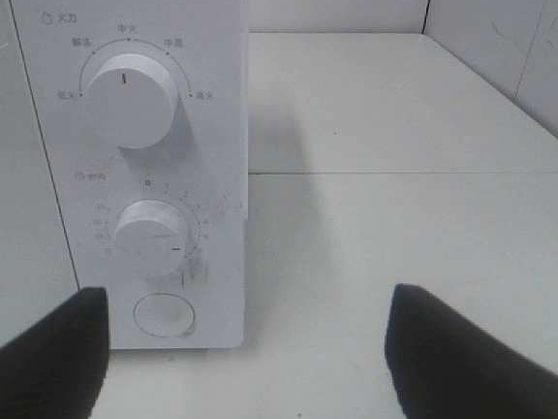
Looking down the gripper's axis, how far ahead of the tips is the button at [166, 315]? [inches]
Approximately 6 inches
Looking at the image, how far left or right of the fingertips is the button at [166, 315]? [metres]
Left 0.05 metres
